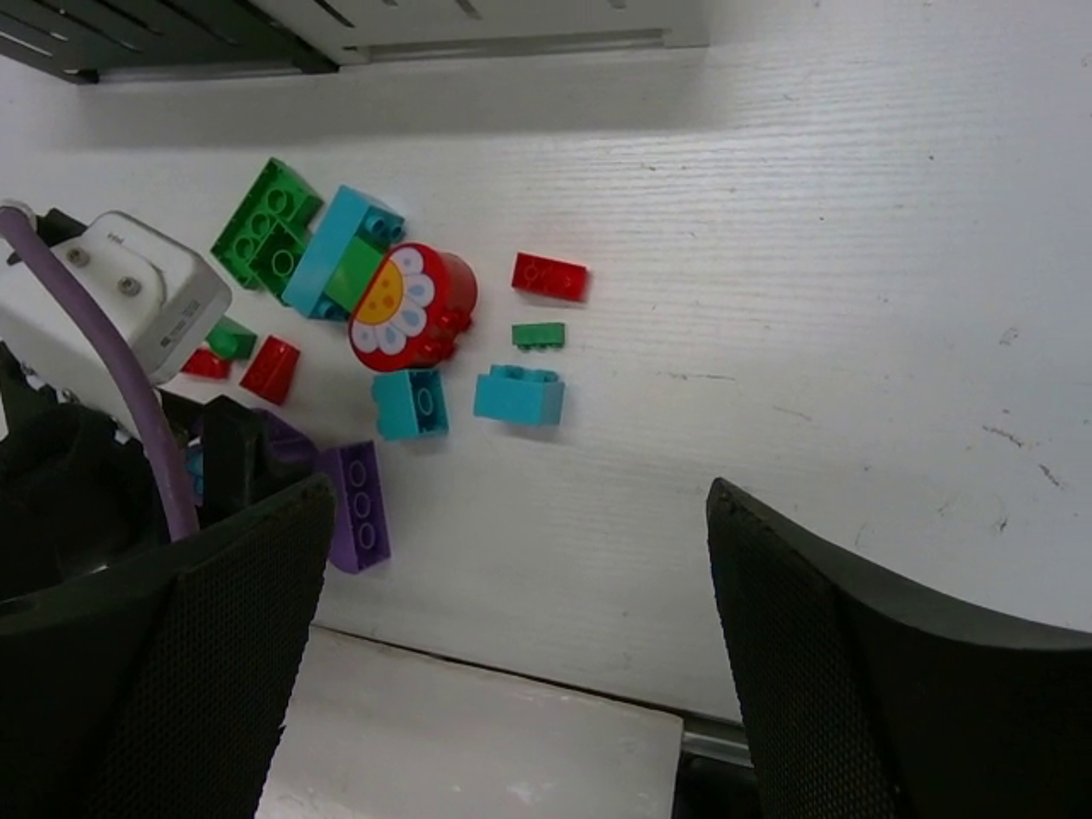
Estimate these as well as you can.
When the green brick at <529, 336> is pulled away from the purple lego at <362, 545>, which side of the green brick at <529, 336> goes first, left or right?
right
From the camera's angle, does the purple lego at <362, 545> head right if it's pushed at the green brick at <529, 336>?
yes
Zoomed in at the top of this image and scrolling down, which of the green brick at <529, 336> or the purple lego at <362, 545> comes into view first?
the green brick
